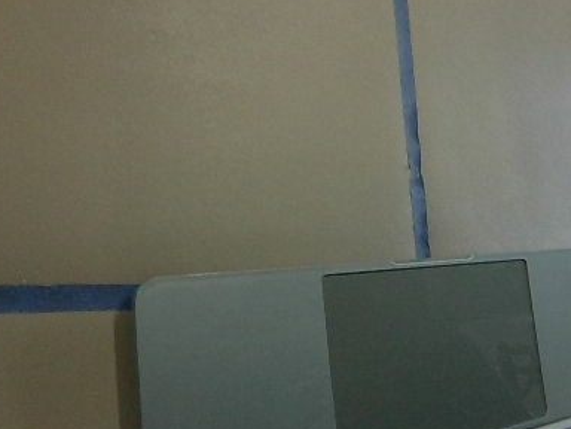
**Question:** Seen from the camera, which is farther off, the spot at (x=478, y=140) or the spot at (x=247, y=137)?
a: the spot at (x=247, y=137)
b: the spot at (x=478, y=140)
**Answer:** b

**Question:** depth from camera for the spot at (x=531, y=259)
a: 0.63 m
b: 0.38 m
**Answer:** b

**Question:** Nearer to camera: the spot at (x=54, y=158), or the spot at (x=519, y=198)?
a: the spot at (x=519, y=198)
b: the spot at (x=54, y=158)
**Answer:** b

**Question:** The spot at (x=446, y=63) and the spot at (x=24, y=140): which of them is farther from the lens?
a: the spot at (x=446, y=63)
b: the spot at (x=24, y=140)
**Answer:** a

